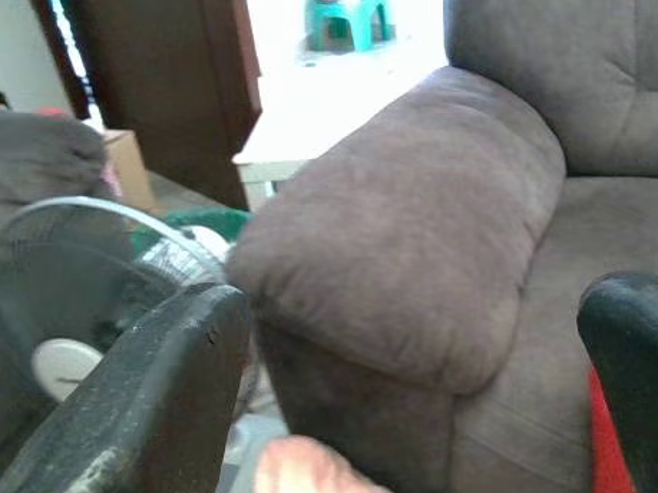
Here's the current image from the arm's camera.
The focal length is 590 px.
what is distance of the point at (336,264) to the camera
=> 50.5 centimetres
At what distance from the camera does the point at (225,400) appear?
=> 9.1 centimetres
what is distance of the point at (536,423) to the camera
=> 50.1 centimetres
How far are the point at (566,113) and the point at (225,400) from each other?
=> 86.3 centimetres
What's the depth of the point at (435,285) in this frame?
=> 49.9 centimetres
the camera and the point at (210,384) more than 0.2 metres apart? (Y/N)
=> N
